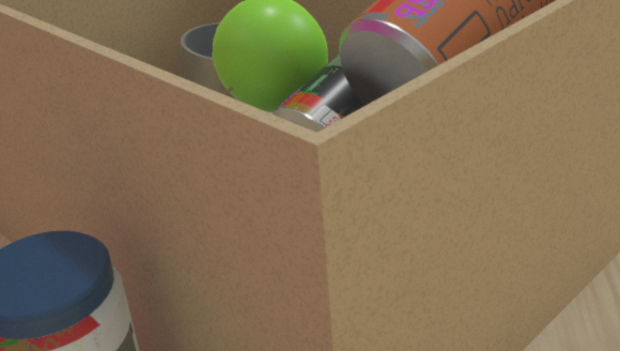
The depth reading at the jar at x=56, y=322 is thirty-six centimetres.
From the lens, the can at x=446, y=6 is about thirty-eight centimetres away.
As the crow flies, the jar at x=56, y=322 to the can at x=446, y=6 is twenty-four centimetres.
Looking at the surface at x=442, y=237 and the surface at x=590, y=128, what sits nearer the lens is the surface at x=442, y=237.
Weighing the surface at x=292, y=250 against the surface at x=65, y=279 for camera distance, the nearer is the surface at x=292, y=250.
